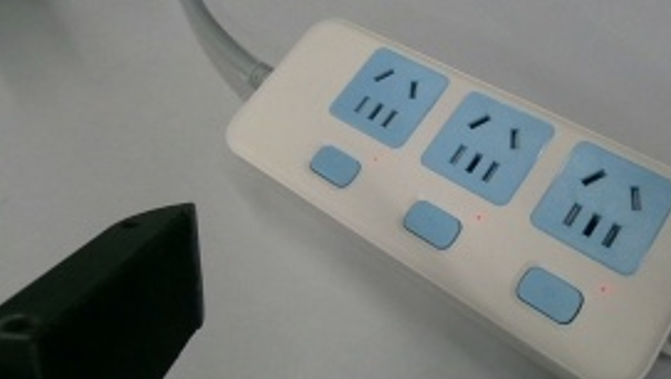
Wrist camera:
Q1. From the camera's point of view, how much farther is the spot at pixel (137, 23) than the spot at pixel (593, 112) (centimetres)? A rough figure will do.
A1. 10 cm.

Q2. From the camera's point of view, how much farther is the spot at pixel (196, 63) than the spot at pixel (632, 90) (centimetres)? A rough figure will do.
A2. 8 cm.

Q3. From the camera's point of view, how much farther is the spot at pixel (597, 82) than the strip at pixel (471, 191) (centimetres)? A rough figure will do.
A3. 3 cm.

